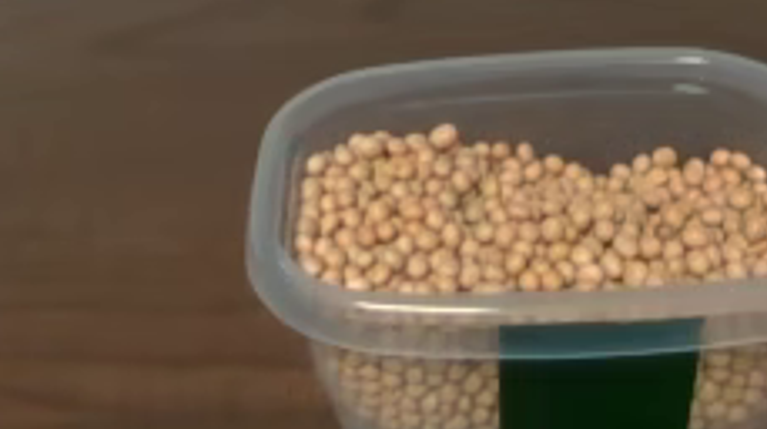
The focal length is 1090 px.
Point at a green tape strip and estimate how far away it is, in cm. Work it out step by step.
Position in the image: (594, 410)
Edge pixels: (500, 405), (688, 405)
Size in pixels = 688 - 500 = 188 px
Real size ≈ 4.6 cm
Distance = focal length * real size / size in pixels = 1090 * 4.6 / 188 = 26.7 cm
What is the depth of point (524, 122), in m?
0.334
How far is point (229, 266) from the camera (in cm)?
38.3
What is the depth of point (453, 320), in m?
0.255
